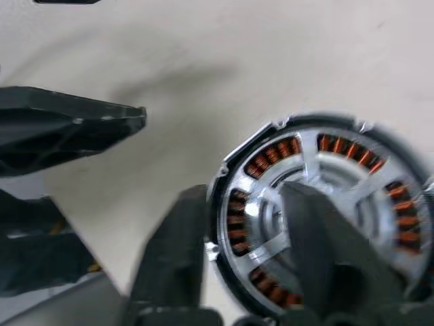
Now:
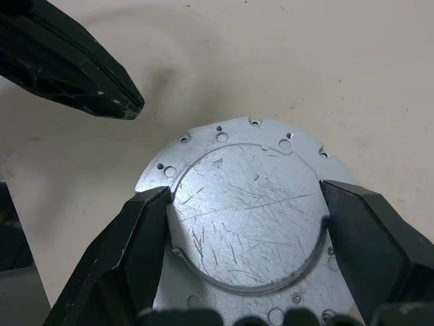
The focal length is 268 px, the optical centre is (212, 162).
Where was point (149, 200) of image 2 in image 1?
on the gripper
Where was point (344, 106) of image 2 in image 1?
[334, 76]
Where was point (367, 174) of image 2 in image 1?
hidden
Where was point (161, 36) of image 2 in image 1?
[143, 66]
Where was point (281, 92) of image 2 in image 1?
[270, 83]
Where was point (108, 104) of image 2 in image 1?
moved
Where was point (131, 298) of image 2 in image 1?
on the gripper
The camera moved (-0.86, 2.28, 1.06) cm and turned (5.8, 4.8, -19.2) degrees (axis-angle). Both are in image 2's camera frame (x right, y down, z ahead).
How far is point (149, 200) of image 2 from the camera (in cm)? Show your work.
Match in image 1: it moves with the camera, so can't triangulate
Depth by eye ~ 8.4 cm
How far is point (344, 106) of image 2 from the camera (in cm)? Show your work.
Match in image 1: (334, 76)
Lens distortion: small
Corrected for the turn = (334, 76) rotated by (-5.8, -4.8, 19.2) degrees = (322, 146)
Parallax in y = 146 - 106 = 40 px
Pixels from centre = 146 - 162 = -16 px
Depth = (focal length * move down - pixels from centre * move ahead) / parallax = (268 * 2.28 - (-16) * 1.06) / 40 = (611.04 - (-16.96)) / 40 = 628 / 40 = 15.7 cm
